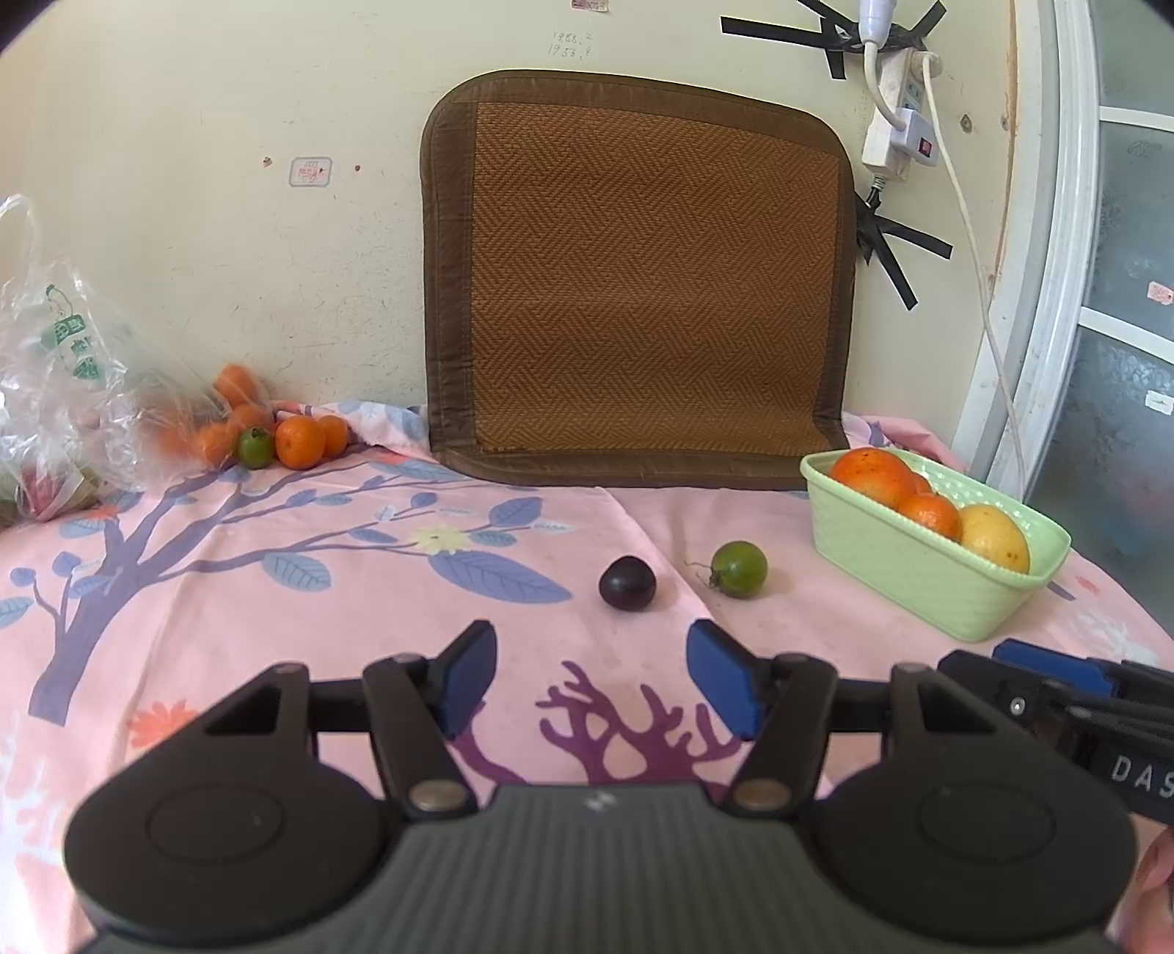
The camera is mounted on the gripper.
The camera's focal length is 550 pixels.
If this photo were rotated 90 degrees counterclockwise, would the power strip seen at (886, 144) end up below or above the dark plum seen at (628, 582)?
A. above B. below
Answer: A. above
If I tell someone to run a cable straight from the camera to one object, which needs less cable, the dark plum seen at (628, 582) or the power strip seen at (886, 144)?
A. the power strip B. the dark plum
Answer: B. the dark plum
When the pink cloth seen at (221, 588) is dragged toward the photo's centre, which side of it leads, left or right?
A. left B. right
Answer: B. right
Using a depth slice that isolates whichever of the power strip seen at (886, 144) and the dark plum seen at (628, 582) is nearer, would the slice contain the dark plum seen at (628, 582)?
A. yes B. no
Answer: A. yes
